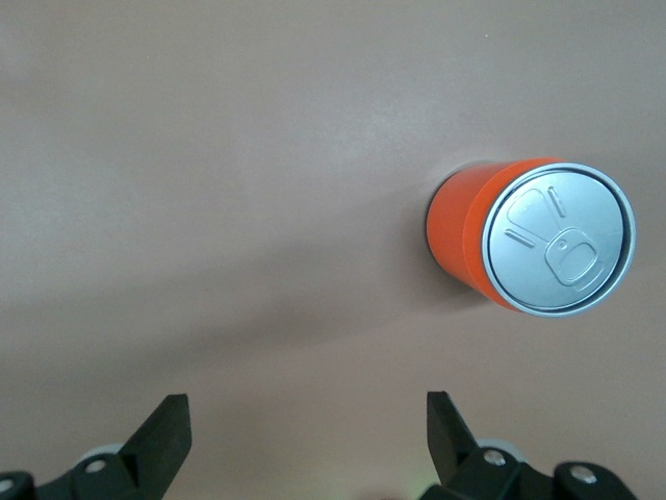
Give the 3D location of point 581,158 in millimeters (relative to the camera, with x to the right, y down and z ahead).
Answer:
(376, -142, 611)

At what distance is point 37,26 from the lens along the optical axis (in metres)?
0.560

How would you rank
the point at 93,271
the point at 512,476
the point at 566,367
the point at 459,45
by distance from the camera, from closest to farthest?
the point at 512,476 → the point at 459,45 → the point at 93,271 → the point at 566,367

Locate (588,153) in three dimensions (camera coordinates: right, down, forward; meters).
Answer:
(0.386, -0.149, 0.610)

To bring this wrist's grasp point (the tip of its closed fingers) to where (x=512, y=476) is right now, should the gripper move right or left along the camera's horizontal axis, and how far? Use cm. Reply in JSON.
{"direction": "right", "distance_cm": 5.5}

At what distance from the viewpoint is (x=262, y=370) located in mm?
655

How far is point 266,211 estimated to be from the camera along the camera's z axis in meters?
0.613

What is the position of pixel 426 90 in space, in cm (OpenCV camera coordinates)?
(13.3, -23.7, 59.0)

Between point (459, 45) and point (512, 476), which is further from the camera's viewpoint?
point (459, 45)

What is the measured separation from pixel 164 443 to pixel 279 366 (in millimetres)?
542

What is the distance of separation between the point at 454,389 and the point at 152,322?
0.503 m

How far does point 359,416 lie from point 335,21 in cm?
61.4

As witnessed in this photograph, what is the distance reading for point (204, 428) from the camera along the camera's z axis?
66.8cm

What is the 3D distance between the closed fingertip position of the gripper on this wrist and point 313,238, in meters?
0.465

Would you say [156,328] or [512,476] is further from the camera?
[156,328]

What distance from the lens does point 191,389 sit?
656mm

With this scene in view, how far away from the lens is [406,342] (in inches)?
25.73

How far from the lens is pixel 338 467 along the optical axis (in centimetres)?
68.8

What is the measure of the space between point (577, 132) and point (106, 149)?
70.4 centimetres

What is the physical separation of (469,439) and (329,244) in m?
0.516

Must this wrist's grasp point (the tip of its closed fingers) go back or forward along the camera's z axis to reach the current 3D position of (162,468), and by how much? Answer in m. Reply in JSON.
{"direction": "back", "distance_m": 0.038}

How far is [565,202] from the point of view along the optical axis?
422 mm

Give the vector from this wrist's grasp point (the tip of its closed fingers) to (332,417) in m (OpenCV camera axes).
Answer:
(0.006, 0.217, 0.508)

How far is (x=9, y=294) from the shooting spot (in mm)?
618

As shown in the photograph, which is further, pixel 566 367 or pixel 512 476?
pixel 566 367

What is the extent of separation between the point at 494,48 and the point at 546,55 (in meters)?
0.079

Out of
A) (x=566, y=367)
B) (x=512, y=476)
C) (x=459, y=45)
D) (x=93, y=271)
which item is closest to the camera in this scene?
(x=512, y=476)
